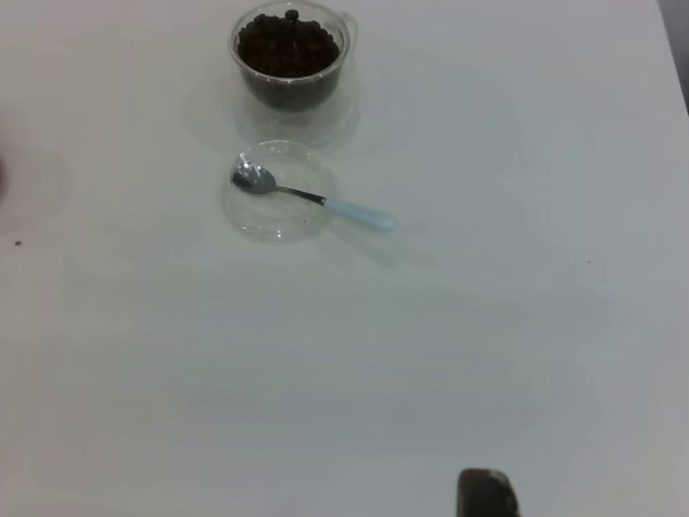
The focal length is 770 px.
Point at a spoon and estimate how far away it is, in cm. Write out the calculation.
Location: (249, 177)
Edge pixels: (232, 170), (389, 229)
Size in pixels = sqrt((389 - 232)^2 + (229 - 170)^2) = 168 px
Real size: about 13.1 cm
Depth = focal length * real size / size in pixels = 770 * 13.1 / 168 = 60.0 cm
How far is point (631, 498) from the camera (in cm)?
47.4
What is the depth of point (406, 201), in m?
0.587
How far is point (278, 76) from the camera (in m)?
0.565
